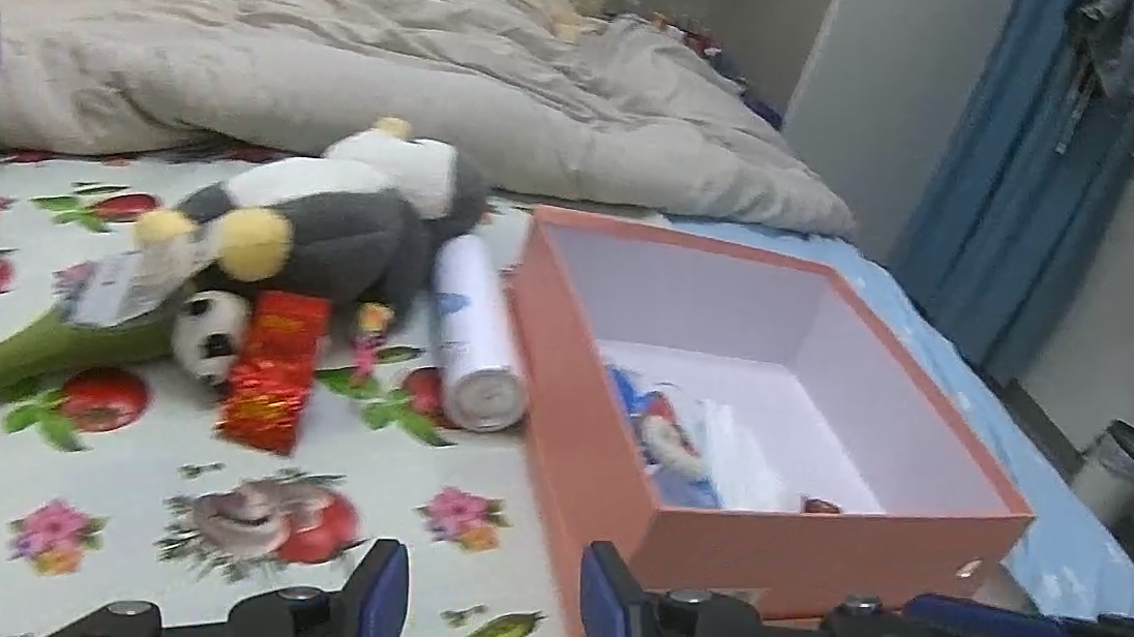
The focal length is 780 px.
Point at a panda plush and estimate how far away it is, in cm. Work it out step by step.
Location: (207, 334)
Endpoints: (189, 373), (228, 292)
Size in pixels = sqrt((228 - 189)^2 + (373 - 292)^2) = 90 px
Actual size: about 6.1 cm
Depth = focal length * actual size / size in pixels = 780 * 6.1 / 90 = 52.9 cm
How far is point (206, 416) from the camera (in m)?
0.501
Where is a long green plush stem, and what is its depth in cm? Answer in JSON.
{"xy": [52, 330], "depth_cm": 47.3}
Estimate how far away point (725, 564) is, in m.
0.393
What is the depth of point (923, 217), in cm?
236.9
